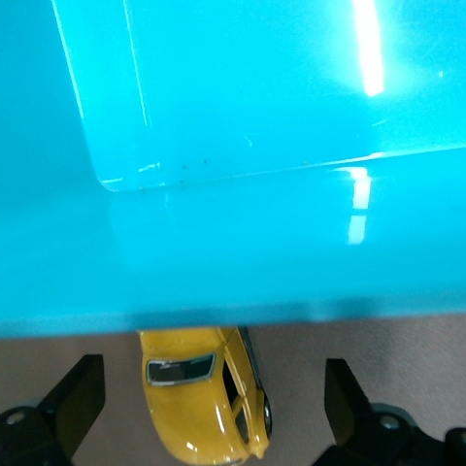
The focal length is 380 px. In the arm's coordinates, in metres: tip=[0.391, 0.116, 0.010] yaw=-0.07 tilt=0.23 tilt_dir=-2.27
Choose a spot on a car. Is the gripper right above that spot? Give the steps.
Car: at (187, 427)
Going straight down, the gripper lands at: (215, 379)
Error right in the image ≈ -0.009 m
Error up in the image ≈ -0.013 m
Image right, in the arm's axes = (cos(yaw), sin(yaw)) = (cos(-0.07), sin(-0.07)) = (0.998, -0.070)
Image up, in the arm's axes = (-sin(yaw), cos(yaw)) = (0.070, 0.998)
Move = error right · image right + error up · image up = -0.009 · (0.998, -0.070) + (-0.013) · (0.070, 0.998) = (-0.010, -0.012) m
New position = tip + move = (0.391, 0.116) + (-0.010, -0.012) = (0.381, 0.104) m
Length of the move = √((-0.010)² + (-0.012)²) = 0.016 m
Lined up (within 0.02 m)? 0.016 < 0.02, so yes
